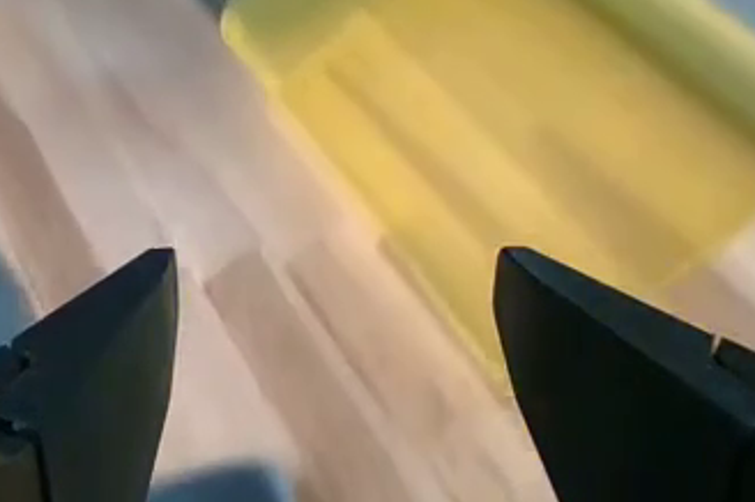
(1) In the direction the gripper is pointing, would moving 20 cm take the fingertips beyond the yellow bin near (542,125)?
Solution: No.
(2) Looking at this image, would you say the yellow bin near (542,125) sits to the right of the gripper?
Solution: Yes.
